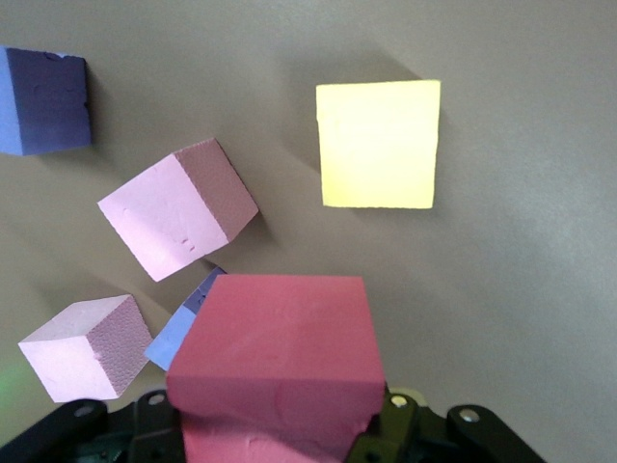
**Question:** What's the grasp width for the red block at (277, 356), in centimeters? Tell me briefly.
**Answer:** From the image, the width of the red block at (277, 356) is estimated at 6.3 centimeters.

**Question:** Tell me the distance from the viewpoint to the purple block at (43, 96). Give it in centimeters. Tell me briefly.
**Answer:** The purple block at (43, 96) sits 22.9 centimeters from the camera.

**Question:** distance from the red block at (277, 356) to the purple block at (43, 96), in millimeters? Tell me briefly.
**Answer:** Straight-line distance, the red block at (277, 356) to the purple block at (43, 96): 230 millimeters.

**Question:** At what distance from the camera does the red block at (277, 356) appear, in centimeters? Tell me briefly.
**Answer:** Relative to the camera, the red block at (277, 356) sits at a depth of 11.1 centimeters.

